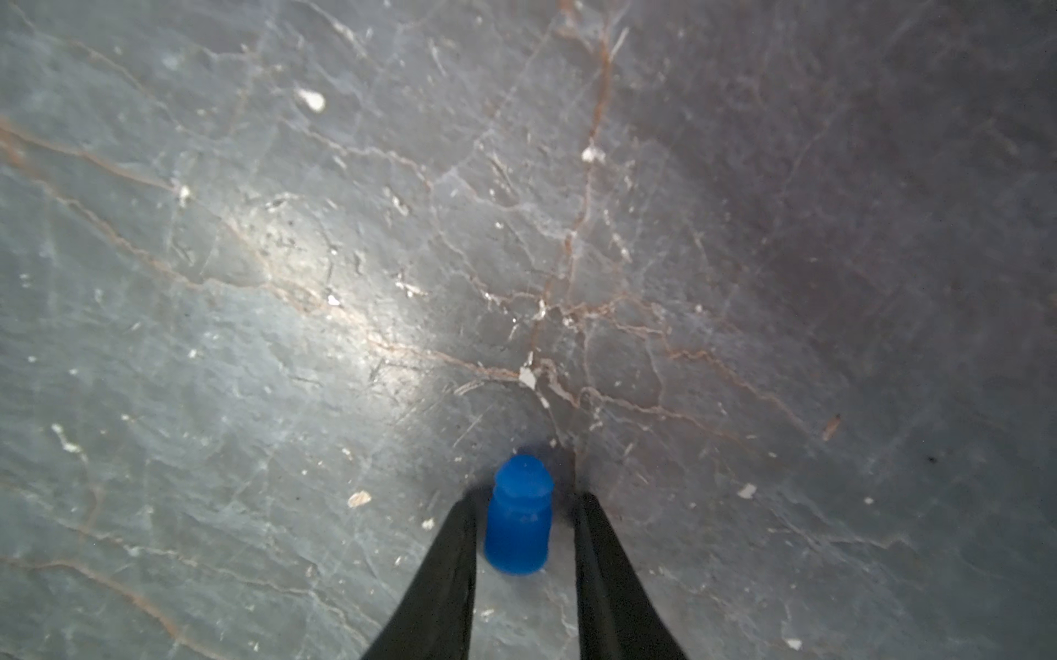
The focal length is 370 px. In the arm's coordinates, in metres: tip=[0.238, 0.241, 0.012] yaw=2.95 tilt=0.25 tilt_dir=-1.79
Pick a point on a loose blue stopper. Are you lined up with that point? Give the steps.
Loose blue stopper: pixel (517, 524)
Going straight down, the gripper lands at: (522, 530)
Offset right in the image ≈ -0.001 m
Offset up in the image ≈ 0.006 m
Image right, in the arm's axes = (cos(yaw), sin(yaw)) = (cos(2.95), sin(2.95)) = (-0.982, 0.190)
Image up, in the arm's axes = (-sin(yaw), cos(yaw)) = (-0.190, -0.982)
Move = offset right × image right + offset up × image up = -0.001 × (-0.982, 0.190) + 0.006 × (-0.190, -0.982) = (0.000, -0.006) m
New position = tip + move = (0.238, 0.241) + (0.000, -0.006) = (0.238, 0.235) m
Distance to move = √(0.000² + (-0.006)²) = 0.006 m
Lined up (within 0.02 m)? 0.006 < 0.02, so yes
